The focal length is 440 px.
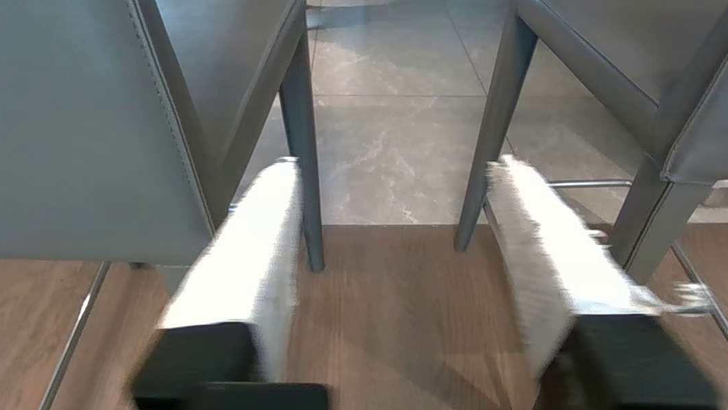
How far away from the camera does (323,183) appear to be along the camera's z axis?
1.130 m

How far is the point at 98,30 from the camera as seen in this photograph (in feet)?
0.534

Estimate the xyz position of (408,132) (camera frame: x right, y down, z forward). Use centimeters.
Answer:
(13.1, -21.3, 129.5)

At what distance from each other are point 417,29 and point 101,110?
5.951 feet

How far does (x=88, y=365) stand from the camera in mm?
766

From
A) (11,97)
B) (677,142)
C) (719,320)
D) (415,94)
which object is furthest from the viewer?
(415,94)

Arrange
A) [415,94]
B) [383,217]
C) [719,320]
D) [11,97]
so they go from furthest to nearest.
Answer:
[415,94]
[383,217]
[719,320]
[11,97]

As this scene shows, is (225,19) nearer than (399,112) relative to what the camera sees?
Yes

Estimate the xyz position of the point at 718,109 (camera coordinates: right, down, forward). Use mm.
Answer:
(244, -66, 303)

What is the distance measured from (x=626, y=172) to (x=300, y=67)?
39.75 inches

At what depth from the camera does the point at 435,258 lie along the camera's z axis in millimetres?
954

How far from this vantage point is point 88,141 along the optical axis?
0.651ft

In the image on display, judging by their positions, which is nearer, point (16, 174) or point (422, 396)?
point (16, 174)

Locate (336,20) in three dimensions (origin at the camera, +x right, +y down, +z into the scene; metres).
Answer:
(-0.118, -0.789, 1.877)

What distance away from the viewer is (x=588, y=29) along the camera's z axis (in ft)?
1.472

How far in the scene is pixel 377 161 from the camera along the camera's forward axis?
1.193 metres

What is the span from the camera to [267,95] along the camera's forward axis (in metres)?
0.379

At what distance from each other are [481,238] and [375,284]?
27.0 centimetres

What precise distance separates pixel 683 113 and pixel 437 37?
5.175 ft

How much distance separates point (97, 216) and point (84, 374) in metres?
0.687

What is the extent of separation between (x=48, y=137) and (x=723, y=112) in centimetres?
40.7

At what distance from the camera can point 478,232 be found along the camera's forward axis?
1.010 m
